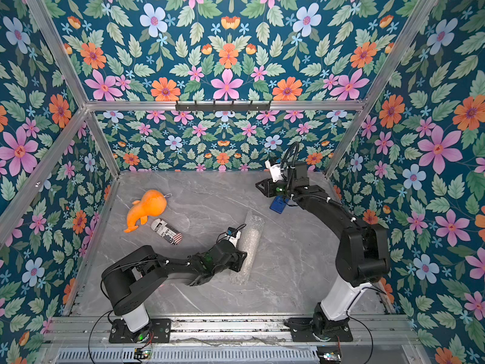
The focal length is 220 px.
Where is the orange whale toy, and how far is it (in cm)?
(154, 203), 101.2 cm
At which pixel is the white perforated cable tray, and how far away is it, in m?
(66, 353), 0.718 m
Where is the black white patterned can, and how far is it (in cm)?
(163, 229), 96.7 cm
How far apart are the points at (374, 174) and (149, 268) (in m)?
0.961
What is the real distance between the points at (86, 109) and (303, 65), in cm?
89.4
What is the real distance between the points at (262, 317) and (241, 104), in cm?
82.9
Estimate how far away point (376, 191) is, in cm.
92.3
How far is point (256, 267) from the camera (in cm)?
89.5
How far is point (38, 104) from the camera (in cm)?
73.0
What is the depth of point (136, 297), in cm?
45.1
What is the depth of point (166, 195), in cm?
106.3
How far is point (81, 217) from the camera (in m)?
0.963
